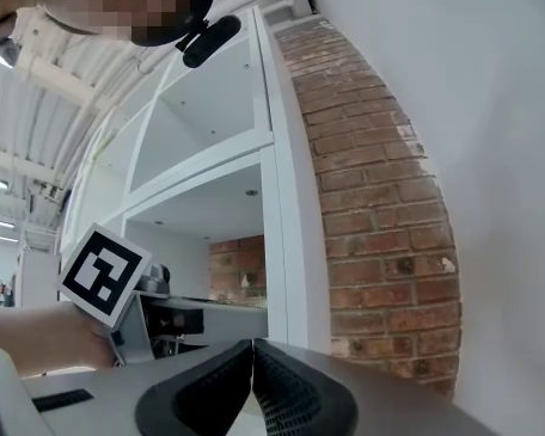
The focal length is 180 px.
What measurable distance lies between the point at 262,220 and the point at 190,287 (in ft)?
0.73

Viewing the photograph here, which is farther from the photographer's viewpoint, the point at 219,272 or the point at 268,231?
the point at 219,272

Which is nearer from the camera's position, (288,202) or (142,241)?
(288,202)

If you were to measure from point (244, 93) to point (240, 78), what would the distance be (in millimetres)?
43

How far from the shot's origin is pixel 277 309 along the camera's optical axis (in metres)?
0.12

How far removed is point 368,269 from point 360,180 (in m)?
0.22

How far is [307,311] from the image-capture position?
11.7cm

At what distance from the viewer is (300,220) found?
0.458 feet

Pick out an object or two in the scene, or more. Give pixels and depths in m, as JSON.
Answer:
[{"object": "brick wall", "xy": [385, 238], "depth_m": 0.379}]

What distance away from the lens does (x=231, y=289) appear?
47.5cm

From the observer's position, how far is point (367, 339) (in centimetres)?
32.0

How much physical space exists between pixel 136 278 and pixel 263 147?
0.16m

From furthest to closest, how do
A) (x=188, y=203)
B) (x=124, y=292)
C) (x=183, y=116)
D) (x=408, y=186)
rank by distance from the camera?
(x=183, y=116), (x=408, y=186), (x=188, y=203), (x=124, y=292)

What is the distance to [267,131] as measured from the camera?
0.17 metres

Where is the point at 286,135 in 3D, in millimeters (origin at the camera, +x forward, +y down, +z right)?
(166, -77, 13)

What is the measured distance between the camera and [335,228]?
0.42 m

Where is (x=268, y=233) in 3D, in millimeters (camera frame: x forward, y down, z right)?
(141, 12, -3)

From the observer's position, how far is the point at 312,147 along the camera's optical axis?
51.6cm
